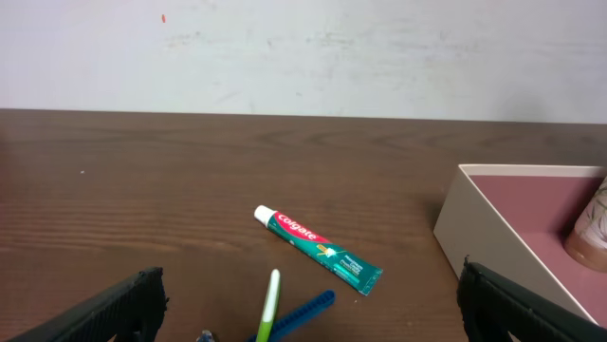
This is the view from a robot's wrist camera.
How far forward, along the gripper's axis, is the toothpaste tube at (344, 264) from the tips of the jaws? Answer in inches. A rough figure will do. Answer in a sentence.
The fingertips would draw even with the toothpaste tube at (344, 264) after a forward move of 6 inches.
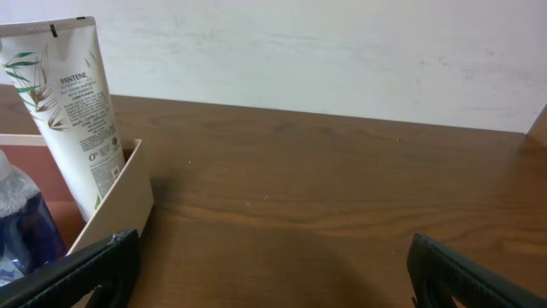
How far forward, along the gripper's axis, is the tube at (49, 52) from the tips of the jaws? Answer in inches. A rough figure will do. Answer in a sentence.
The fingertips would draw even with the tube at (49, 52) after a forward move of 5 inches.
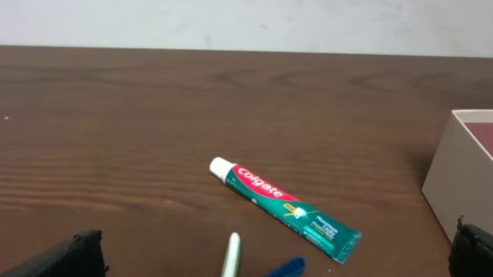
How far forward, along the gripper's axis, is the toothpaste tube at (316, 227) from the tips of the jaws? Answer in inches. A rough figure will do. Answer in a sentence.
The fingertips would draw even with the toothpaste tube at (316, 227) after a forward move of 6 inches.
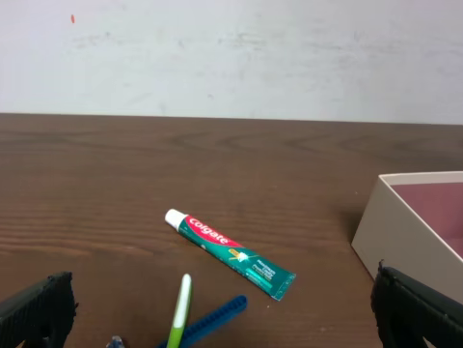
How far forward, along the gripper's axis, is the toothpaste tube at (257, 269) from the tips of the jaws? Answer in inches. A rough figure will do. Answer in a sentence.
The fingertips would draw even with the toothpaste tube at (257, 269) after a forward move of 6 inches.
